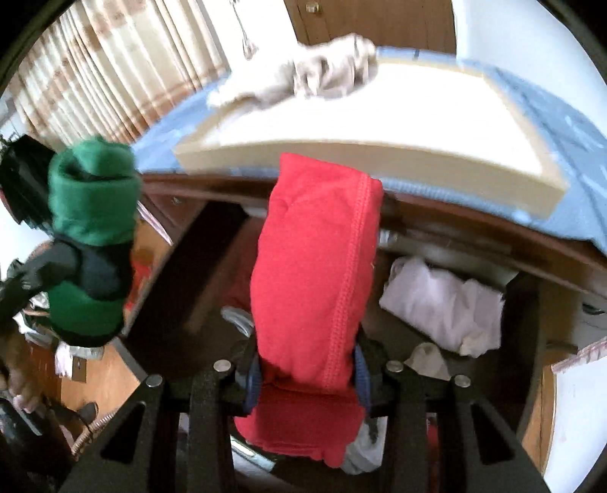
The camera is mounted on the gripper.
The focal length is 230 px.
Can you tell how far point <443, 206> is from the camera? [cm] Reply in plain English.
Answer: The depth is 12.6 cm.
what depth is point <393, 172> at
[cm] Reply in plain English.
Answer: That's 13.6 cm.
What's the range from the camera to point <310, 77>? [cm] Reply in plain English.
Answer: 20.7 cm.
